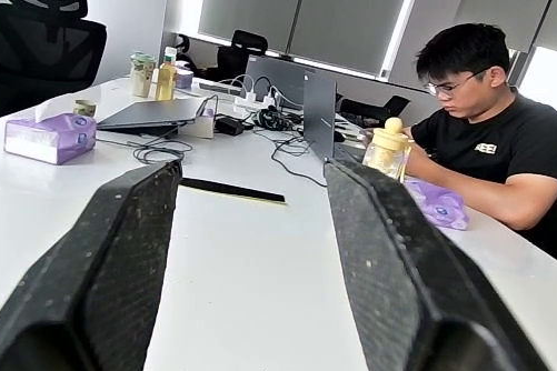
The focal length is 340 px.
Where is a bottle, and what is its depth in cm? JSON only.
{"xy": [386, 152], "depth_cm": 71.7}
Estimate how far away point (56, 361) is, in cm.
5.1
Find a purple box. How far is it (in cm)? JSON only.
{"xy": [56, 140], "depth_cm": 55.5}
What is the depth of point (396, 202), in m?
0.067
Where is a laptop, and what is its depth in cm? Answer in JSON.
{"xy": [322, 119], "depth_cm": 90.0}
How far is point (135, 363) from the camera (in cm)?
6.8
